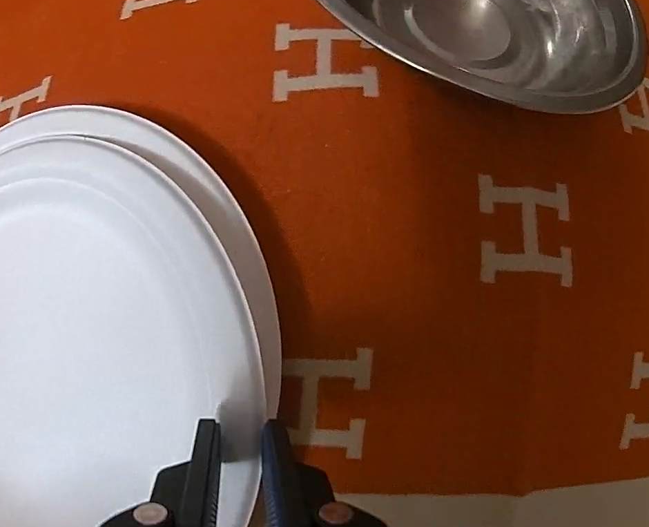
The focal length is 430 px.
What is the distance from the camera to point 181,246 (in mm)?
131

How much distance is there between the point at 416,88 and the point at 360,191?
55 millimetres

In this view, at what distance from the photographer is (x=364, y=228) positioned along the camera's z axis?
162 millimetres

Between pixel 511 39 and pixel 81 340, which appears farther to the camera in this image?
pixel 511 39

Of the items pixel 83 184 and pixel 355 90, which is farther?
pixel 355 90

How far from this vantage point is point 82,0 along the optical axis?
0.189 metres

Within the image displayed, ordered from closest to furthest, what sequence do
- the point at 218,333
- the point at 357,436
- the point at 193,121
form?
the point at 218,333
the point at 357,436
the point at 193,121

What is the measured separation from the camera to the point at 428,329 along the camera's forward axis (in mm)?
156

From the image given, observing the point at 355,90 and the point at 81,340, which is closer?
the point at 81,340

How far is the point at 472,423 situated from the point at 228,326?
0.101 meters

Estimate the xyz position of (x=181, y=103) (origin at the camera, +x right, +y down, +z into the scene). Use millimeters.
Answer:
(-61, -74, 174)

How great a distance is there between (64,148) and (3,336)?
9.0 cm

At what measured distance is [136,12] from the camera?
0.184 metres

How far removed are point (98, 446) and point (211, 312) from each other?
0.077 m

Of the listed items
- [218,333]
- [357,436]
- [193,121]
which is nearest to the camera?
[218,333]

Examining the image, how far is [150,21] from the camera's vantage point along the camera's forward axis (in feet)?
0.597

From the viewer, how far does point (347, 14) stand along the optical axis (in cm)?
12.2

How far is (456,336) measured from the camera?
0.509 feet

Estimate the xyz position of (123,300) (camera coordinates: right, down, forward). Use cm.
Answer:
(-7.3, 1.3, 14.2)

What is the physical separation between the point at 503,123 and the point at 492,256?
0.193ft

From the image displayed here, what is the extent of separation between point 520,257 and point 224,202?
0.379 ft

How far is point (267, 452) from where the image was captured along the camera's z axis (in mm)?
105

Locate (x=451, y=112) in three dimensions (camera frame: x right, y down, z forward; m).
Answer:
(0.056, -0.065, 0.167)
